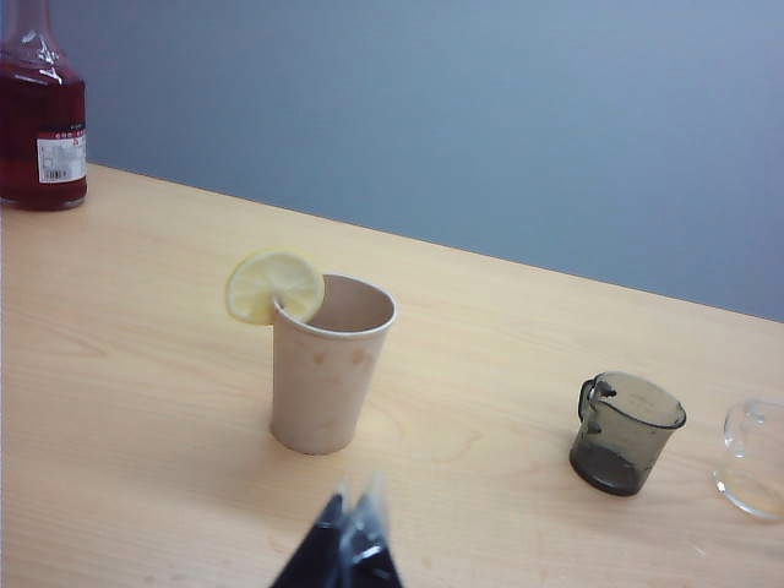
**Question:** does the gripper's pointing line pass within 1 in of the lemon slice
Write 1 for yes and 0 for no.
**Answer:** 0

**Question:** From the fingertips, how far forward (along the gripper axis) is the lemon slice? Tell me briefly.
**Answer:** Estimated 8.2 in.

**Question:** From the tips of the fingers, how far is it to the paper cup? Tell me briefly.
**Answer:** I estimate 8.2 in.

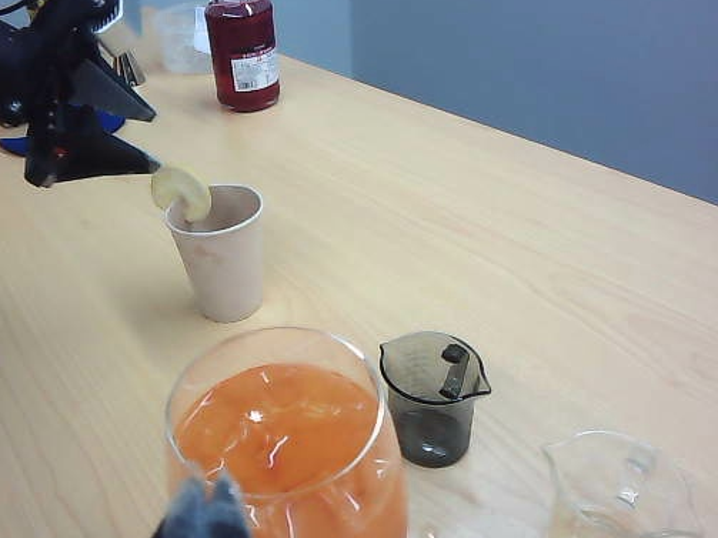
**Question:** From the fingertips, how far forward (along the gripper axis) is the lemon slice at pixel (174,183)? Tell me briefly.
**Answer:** Estimated 15.4 in.

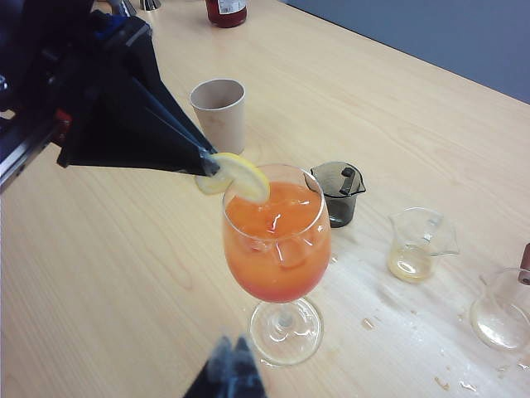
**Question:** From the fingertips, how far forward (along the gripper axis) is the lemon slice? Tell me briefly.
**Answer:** Estimated 5.7 in.

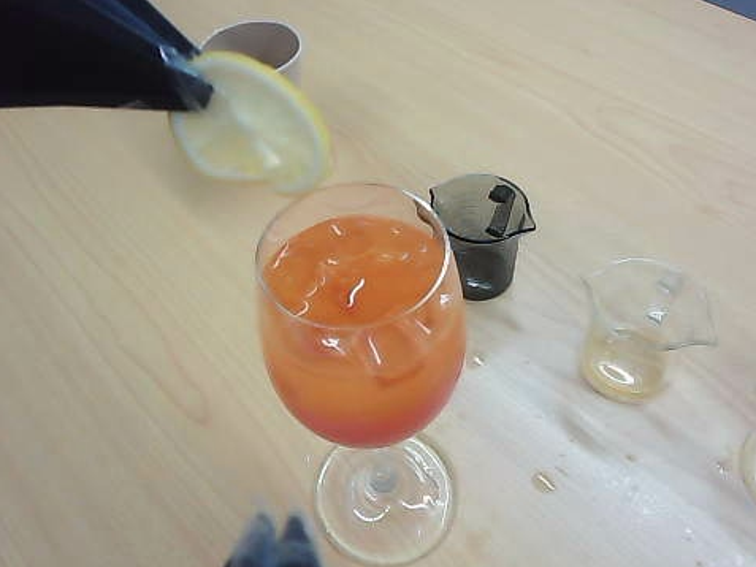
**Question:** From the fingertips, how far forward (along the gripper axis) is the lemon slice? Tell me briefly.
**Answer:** Estimated 5.4 in.

